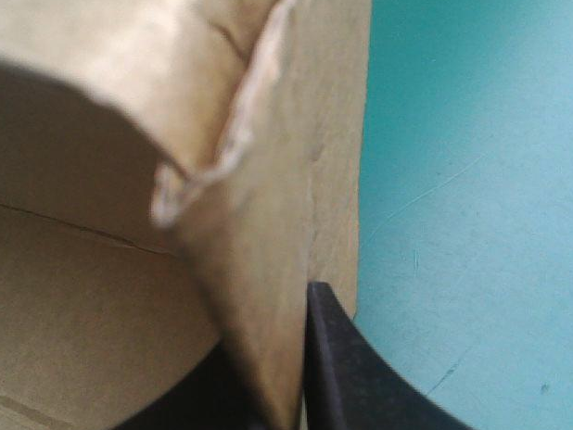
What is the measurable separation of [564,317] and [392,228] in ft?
0.283

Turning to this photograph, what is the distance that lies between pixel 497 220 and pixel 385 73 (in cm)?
12.3

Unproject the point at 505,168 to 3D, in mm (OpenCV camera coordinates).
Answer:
(120, -26, 251)

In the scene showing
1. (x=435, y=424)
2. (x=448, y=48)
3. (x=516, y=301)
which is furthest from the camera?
(x=448, y=48)

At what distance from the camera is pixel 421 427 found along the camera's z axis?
0.207ft

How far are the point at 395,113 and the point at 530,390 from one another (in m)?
0.166

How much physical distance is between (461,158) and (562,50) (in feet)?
0.339

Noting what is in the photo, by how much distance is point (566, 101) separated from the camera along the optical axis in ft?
0.869

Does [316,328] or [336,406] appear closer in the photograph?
[336,406]

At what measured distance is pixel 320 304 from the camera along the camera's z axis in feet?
0.346

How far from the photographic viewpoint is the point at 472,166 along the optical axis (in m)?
0.256

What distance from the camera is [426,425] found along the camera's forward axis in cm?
6.4

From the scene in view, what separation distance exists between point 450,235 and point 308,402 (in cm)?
15.9

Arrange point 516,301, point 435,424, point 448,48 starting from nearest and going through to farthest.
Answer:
point 435,424 < point 516,301 < point 448,48

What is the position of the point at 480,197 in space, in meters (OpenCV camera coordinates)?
(0.104, -0.009, 0.246)

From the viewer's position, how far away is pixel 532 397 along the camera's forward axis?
0.648 ft

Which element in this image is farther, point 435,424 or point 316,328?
point 316,328

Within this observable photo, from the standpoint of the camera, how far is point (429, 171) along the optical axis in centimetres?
25.9

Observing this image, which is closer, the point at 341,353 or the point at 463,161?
the point at 341,353

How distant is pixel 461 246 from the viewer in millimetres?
235

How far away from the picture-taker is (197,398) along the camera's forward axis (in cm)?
7.0

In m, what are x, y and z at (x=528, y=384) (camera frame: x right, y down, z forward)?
(0.103, 0.072, 0.200)

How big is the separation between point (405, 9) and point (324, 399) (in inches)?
12.57
